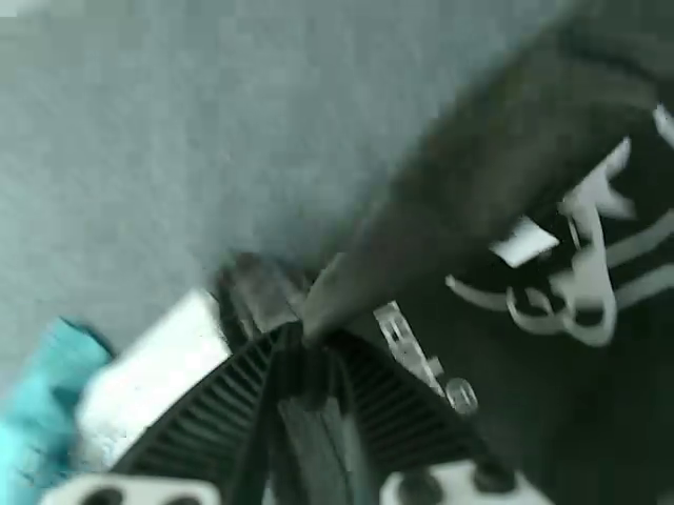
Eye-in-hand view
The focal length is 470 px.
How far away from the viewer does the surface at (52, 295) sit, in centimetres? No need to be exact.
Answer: 28 centimetres
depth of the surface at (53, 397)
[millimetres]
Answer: 239 millimetres
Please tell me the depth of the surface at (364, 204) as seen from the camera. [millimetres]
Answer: 254 millimetres
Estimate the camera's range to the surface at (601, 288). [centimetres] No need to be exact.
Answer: 22 centimetres
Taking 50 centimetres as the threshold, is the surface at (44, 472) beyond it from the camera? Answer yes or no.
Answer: No
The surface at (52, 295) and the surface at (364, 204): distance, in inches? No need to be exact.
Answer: 7 inches
